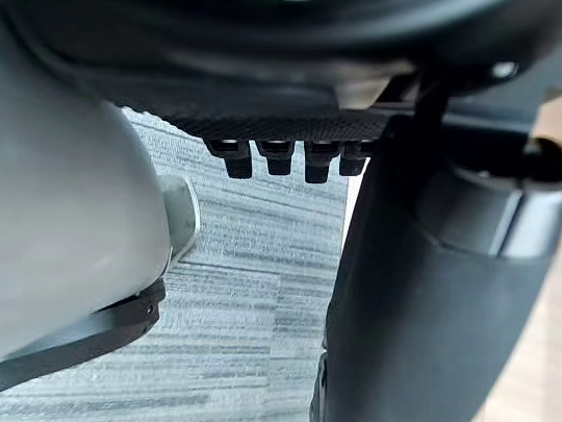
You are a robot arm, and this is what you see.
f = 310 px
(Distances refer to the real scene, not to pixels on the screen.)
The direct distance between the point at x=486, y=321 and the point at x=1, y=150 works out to 0.094 m.
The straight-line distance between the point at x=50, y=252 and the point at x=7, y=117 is 0.032 m.
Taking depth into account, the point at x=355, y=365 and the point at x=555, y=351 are 0.613 m apart.
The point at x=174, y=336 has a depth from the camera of 0.448 m.
